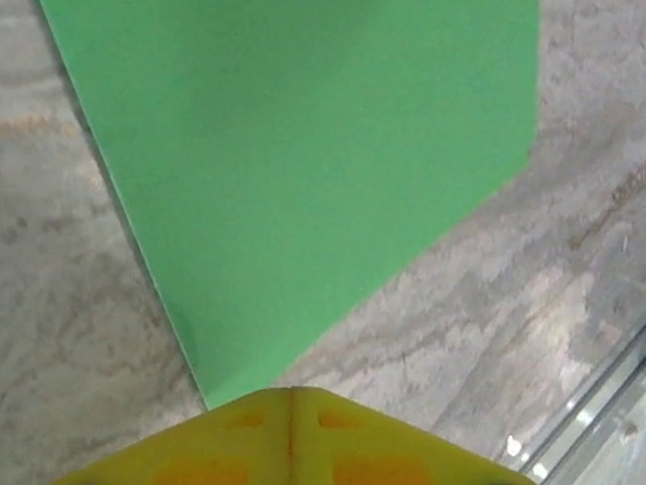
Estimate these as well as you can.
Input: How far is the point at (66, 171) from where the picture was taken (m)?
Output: It's about 0.071m away.
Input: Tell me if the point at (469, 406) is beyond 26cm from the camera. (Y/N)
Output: N
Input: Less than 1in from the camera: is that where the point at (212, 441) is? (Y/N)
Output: N
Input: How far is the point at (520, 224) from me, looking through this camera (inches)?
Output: That's 6.4in.
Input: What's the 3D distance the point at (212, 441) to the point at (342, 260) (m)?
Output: I'd say 0.049m.
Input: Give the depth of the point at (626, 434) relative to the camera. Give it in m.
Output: 0.348m, roughly.
